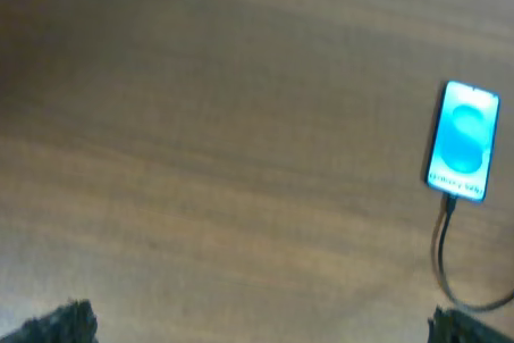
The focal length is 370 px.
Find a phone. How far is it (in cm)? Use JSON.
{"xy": [457, 170], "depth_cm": 46.5}
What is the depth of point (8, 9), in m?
0.49
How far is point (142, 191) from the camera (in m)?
0.43
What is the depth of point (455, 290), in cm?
42.9
